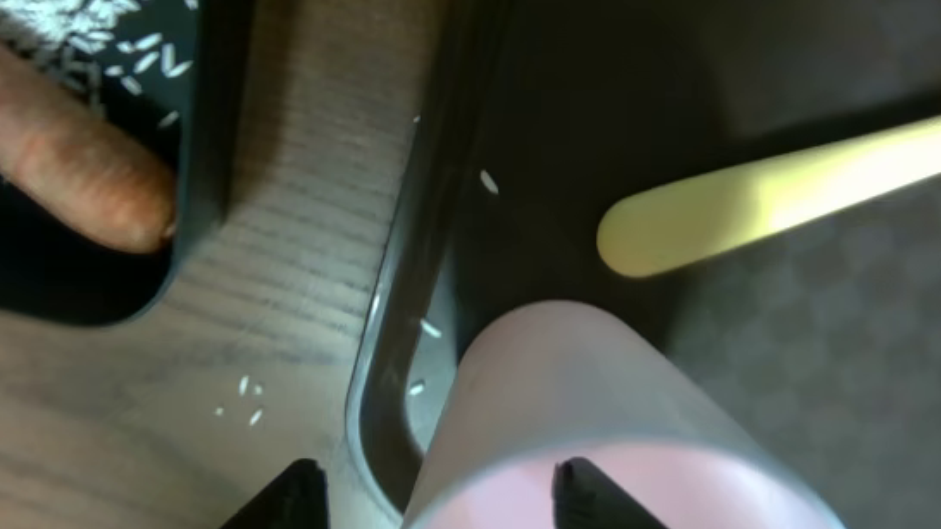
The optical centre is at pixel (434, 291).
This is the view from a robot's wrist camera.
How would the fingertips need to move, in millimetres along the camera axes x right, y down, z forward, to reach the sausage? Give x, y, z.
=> [-84, -64, 34]
